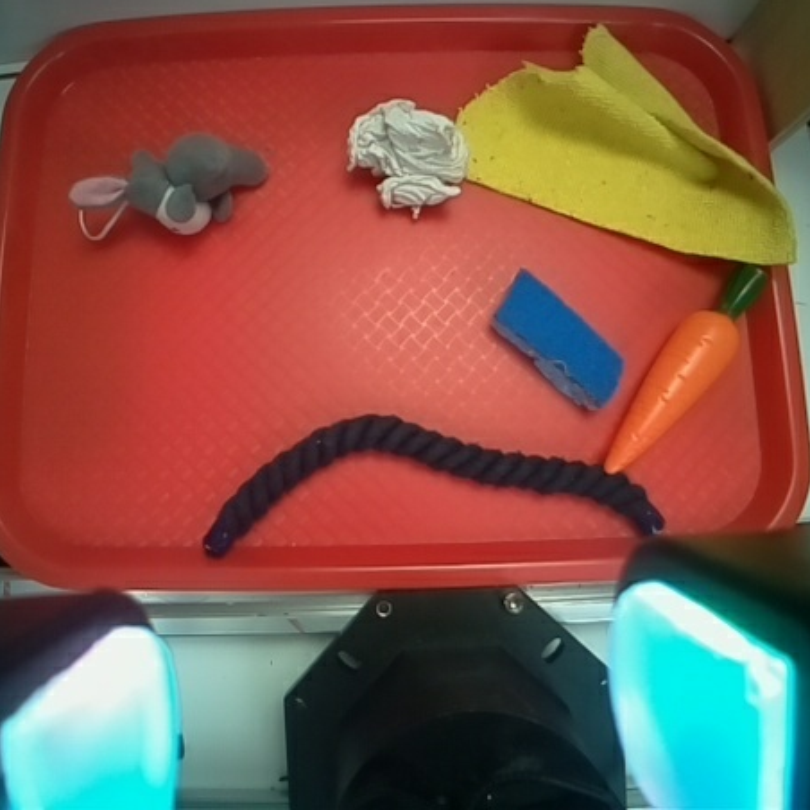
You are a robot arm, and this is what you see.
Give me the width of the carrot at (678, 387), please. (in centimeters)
about 3.0cm
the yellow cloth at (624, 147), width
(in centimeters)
about 8.2cm
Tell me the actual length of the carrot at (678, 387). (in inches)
about 4.8in
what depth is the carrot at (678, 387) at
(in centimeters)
about 28.1cm
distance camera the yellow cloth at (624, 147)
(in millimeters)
about 305mm
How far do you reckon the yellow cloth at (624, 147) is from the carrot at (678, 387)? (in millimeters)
about 130mm
